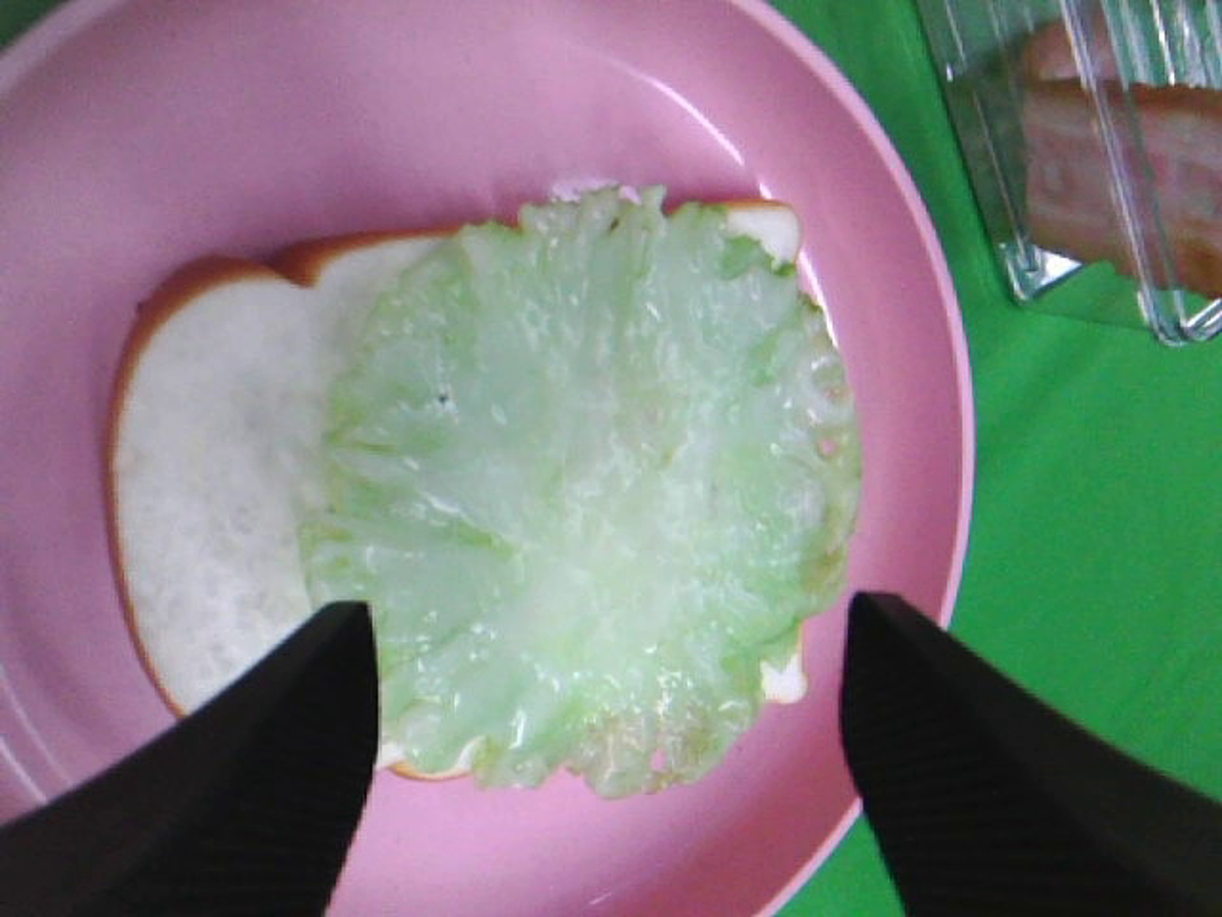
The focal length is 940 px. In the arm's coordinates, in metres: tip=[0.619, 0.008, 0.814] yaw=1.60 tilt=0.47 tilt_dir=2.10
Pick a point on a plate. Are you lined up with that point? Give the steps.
Plate: at (176, 132)
Spot straight below the gripper: (479, 552)
Gap right in the image ≈ -0.046 m
Gap up in the image ≈ 0.070 m
Image right, in the arm's axes = (cos(yaw), sin(yaw)) = (cos(1.60), sin(1.60)) = (-0.029, 1.000)
Image up, in the arm's axes = (-sin(yaw), cos(yaw)) = (-1.000, -0.029)
Move = gap right * image right + gap up * image up = -0.046 * (-0.029, 1.000) + 0.070 * (-1.000, -0.029) = (-0.069, -0.048) m
Target = tip + move = (0.619, 0.008) + (-0.069, -0.048) = (0.550, -0.040) m
Length of the move = sqrt((-0.069)^2 + (-0.048)^2) = 0.084 m
Lined up (within 0.02 m)? 0.084 >= 0.02, so no
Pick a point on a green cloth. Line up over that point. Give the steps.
Green cloth: at (1093, 587)
Spot straight below the gripper: (479, 552)
Gap right in the image ≈ 0.196 m
Gap up in the image ≈ -0.039 m
Image right, in the arm's axes = (cos(yaw), sin(yaw)) = (cos(1.60), sin(1.60)) = (-0.029, 1.000)
Image up, in the arm's axes = (-sin(yaw), cos(yaw)) = (-1.000, -0.029)
Move = gap right * image right + gap up * image up = 0.196 * (-0.029, 1.000) + (-0.039) * (-1.000, -0.029) = (0.033, 0.197) m
Target = tip + move = (0.619, 0.008) + (0.033, 0.197) = (0.652, 0.205) m
Length of the move = sqrt(0.033^2 + 0.197^2) = 0.200 m
Already lined up (within 0.02 m)? 0.200 >= 0.02, so no
